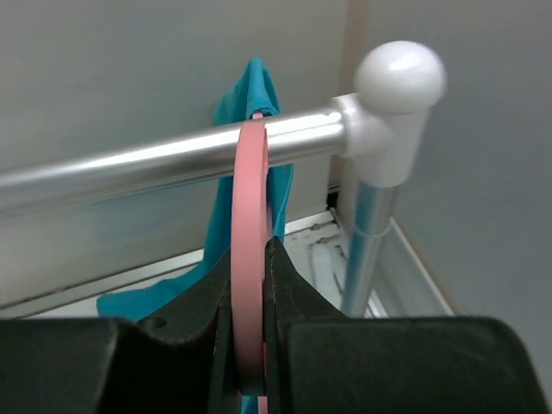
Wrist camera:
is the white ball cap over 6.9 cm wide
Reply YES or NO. NO
